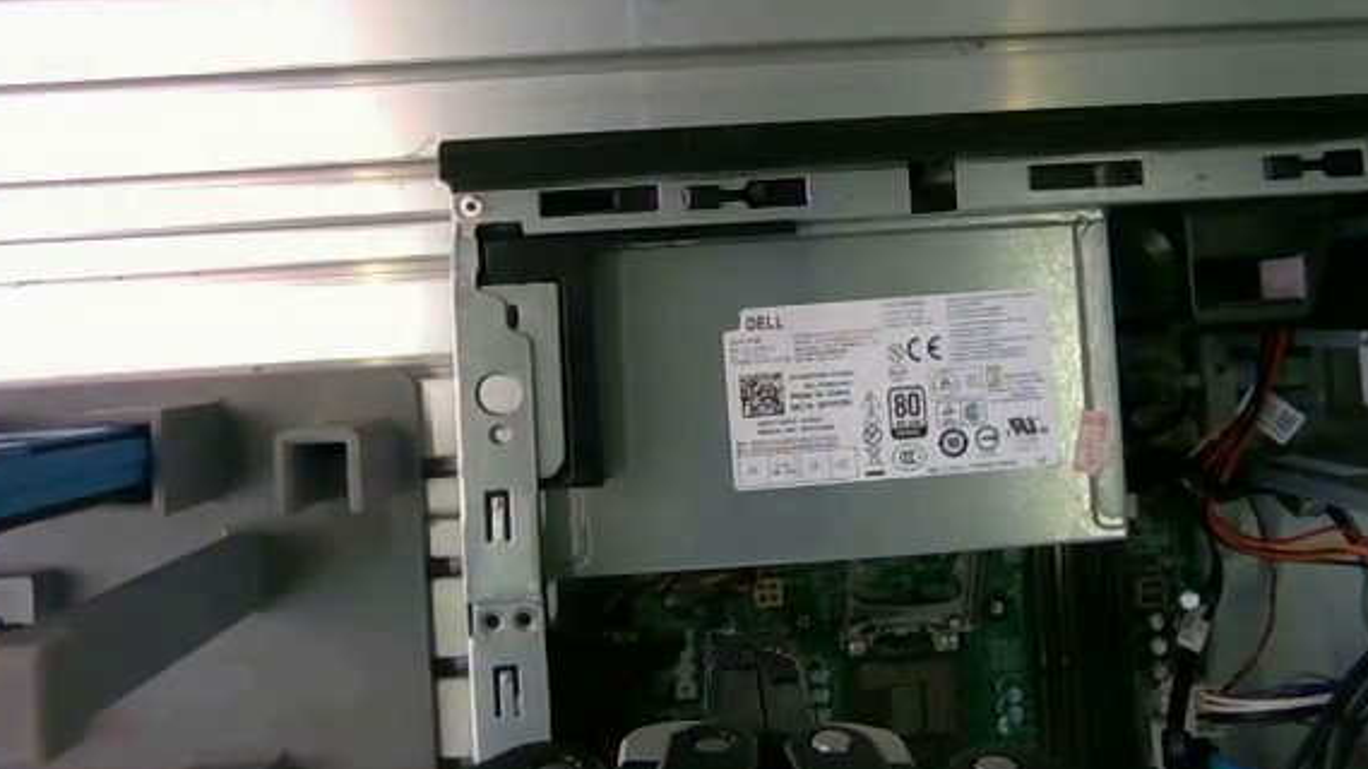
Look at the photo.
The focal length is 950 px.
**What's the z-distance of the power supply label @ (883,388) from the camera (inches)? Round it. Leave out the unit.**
9

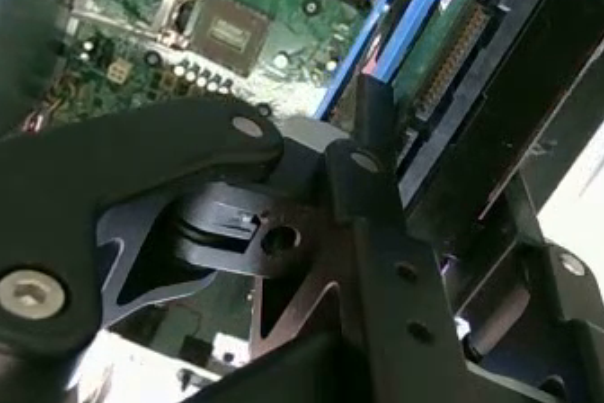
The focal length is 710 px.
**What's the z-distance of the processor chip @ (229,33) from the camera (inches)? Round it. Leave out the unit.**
17

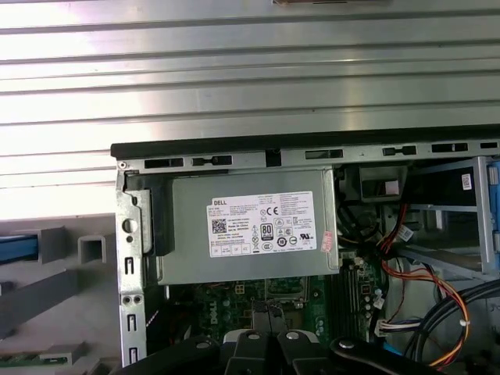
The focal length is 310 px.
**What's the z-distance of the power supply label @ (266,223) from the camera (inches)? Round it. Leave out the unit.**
9

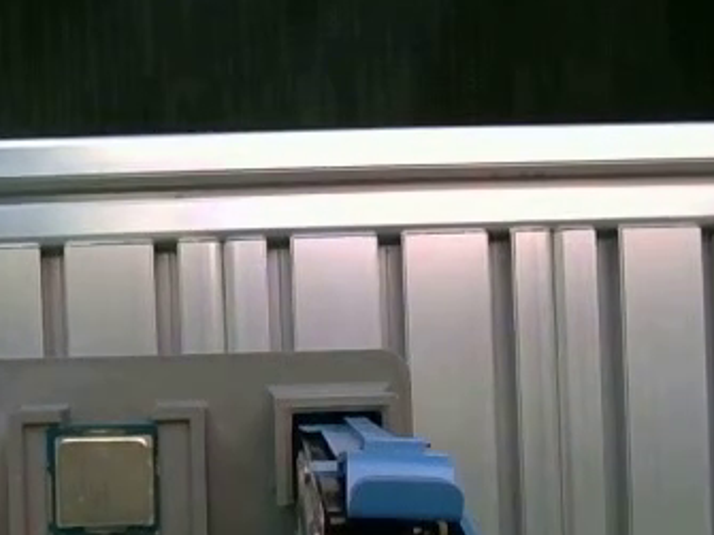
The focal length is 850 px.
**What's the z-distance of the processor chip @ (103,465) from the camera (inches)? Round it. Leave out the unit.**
11

